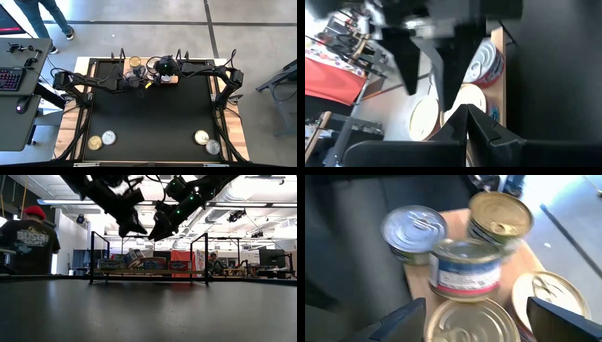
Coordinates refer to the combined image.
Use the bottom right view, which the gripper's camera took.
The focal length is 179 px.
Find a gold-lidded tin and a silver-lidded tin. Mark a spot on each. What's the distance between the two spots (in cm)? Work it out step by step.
Gold-lidded tin: at (499, 215), depth ≈ 23.2 cm
Silver-lidded tin: at (414, 230), depth ≈ 24.0 cm
Gap in the image plane ≈ 11.5 cm
Depth gap = 24.0 - 23.2 = 0.8 cm
Total distance = √(gap in the image plane² + depth gap²) = √(11.5² + 0.8²) = 11.5 cm
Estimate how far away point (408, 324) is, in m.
0.078
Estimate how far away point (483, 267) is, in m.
0.178
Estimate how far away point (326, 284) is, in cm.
26.4
